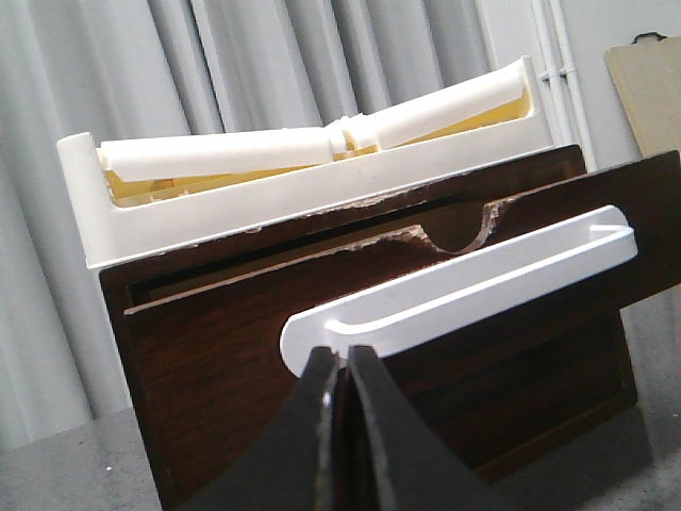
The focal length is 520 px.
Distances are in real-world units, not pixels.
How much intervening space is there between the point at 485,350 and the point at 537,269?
5.5cm

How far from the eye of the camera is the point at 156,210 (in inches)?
11.55

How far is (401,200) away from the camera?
13.41 inches

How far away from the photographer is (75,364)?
0.783 metres

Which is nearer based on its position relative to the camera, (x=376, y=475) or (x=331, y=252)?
(x=376, y=475)

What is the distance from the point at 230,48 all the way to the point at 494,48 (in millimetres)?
542

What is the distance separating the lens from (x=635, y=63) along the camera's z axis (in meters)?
1.168

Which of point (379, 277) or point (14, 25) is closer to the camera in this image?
point (379, 277)

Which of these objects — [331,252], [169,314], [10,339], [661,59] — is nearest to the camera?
[169,314]

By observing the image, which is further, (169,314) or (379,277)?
(379,277)

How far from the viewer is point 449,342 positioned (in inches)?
10.16

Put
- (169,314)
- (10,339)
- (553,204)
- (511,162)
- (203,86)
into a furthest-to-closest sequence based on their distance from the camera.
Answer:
(203,86), (10,339), (511,162), (553,204), (169,314)

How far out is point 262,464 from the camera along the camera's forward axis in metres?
0.064

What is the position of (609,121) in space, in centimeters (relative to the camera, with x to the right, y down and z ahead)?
(58.9, -24.7, 116.3)

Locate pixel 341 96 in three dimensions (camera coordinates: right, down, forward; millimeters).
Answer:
(0, -248, 942)

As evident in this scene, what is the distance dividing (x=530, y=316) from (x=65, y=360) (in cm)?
71.8

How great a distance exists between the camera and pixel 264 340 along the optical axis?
0.743 ft

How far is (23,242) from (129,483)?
403 mm

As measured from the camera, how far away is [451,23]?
1056mm

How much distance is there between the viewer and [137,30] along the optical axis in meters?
0.796

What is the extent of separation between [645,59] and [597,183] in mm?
1092

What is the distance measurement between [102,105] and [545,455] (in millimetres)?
755

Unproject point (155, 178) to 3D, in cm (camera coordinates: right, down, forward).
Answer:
(-10.4, -3.2, 29.7)
